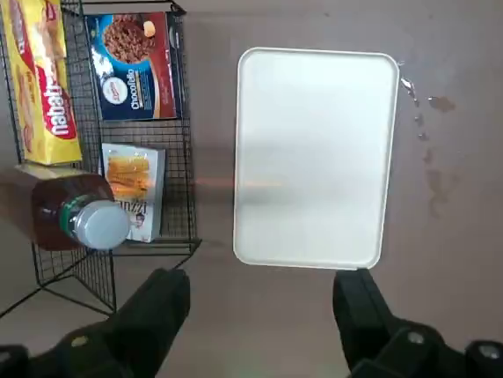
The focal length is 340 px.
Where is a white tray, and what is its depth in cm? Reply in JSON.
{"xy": [312, 157], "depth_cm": 59.4}
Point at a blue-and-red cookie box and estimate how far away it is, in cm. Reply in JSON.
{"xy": [132, 64], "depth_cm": 51.2}
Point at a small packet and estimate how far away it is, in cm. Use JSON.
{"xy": [132, 189], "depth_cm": 55.9}
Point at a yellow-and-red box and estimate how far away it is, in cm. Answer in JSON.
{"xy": [40, 70], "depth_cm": 36.1}
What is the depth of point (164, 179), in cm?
60.5
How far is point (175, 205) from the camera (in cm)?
61.3
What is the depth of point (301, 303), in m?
0.643
